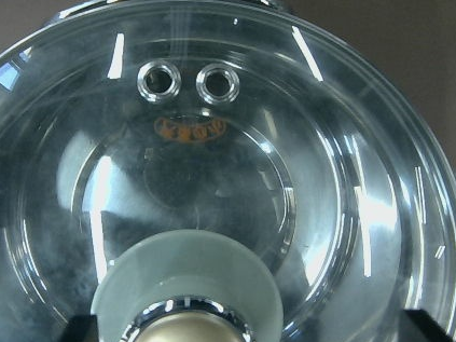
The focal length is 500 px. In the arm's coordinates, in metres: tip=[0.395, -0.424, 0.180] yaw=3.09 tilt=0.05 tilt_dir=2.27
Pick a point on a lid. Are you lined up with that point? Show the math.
Lid: pixel (304, 176)
Spot straight below the gripper: (244, 322)
Offset right in the picture ≈ 0.038 m
Offset up in the picture ≈ 0.029 m
Picture right, in the arm's axes = (cos(yaw), sin(yaw)) = (cos(3.09), sin(3.09)) = (-0.999, 0.052)
Picture up, in the arm's axes = (-sin(yaw), cos(yaw)) = (-0.052, -0.999)
Move = offset right × picture right + offset up × picture up = 0.038 × (-0.999, 0.052) + 0.029 × (-0.052, -0.999) = (-0.039, -0.027) m
Goal = tip + move = (0.395, -0.424) + (-0.039, -0.027) = (0.356, -0.451) m
Length of the move = √((-0.039)² + (-0.027)²) = 0.047 m
Lined up (within 0.02 m)? 0.047 ≥ 0.02, so no
